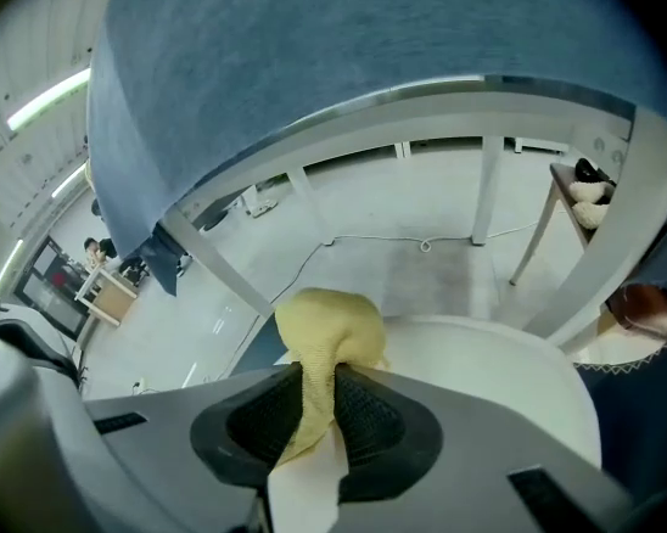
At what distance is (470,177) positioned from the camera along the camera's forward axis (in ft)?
3.18

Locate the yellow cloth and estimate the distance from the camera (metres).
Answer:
(328,327), 0.109 metres

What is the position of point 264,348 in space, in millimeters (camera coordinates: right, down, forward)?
(-78, 95, 191)

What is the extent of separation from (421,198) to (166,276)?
3.952 feet

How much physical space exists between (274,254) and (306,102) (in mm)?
1124

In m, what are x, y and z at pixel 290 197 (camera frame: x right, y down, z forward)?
(-0.402, -0.655, 1.654)

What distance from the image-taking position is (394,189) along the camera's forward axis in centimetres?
114.8

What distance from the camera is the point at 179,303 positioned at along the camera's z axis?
3.993ft

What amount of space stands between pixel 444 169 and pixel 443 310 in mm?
1070

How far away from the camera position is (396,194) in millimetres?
1109

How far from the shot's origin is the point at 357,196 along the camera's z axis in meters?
1.24

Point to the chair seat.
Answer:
(510, 381)

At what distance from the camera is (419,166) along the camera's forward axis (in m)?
1.26

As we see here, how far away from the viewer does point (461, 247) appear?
0.70 metres

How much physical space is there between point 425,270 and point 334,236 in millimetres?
522

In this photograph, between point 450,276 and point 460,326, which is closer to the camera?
point 460,326

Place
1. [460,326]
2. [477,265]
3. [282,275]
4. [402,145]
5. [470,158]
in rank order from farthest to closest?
[402,145] > [470,158] > [282,275] > [477,265] > [460,326]

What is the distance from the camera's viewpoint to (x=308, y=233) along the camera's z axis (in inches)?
45.48

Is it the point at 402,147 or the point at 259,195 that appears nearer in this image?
the point at 402,147
